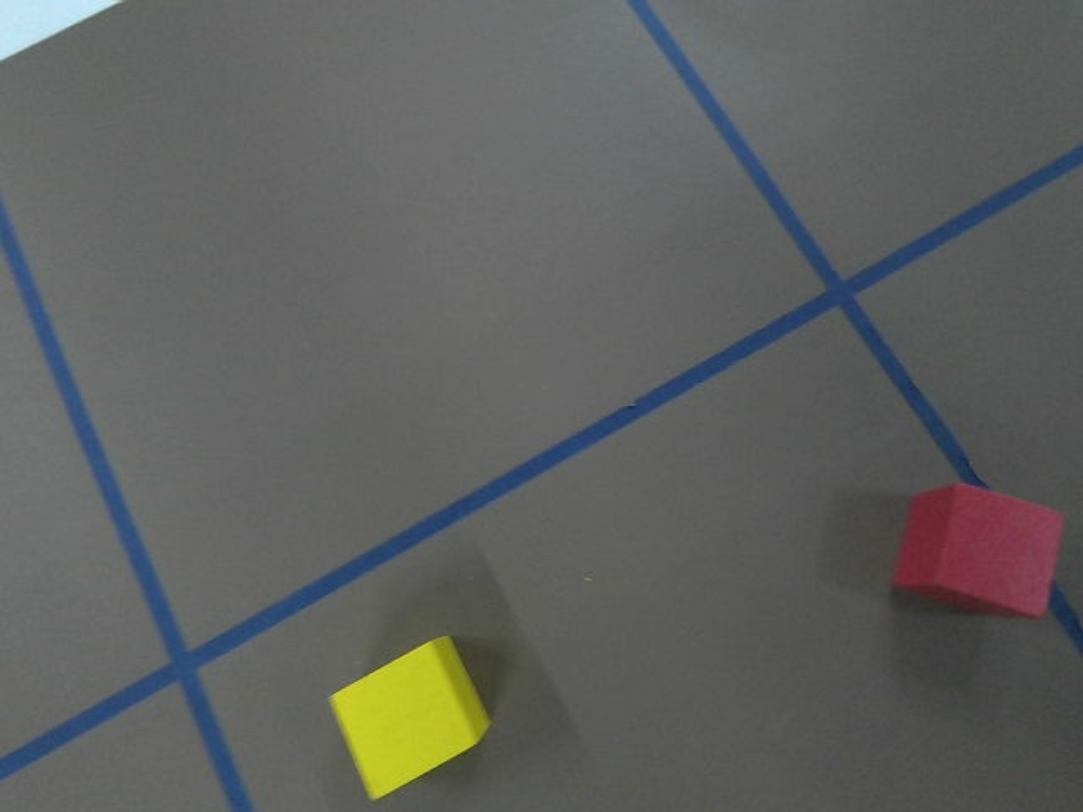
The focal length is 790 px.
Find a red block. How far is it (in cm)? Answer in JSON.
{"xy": [978, 548], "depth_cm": 35.8}
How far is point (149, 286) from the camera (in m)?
0.457
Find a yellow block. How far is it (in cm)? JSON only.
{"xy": [408, 718], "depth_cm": 34.9}
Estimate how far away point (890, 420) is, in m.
0.422
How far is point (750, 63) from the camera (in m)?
0.474
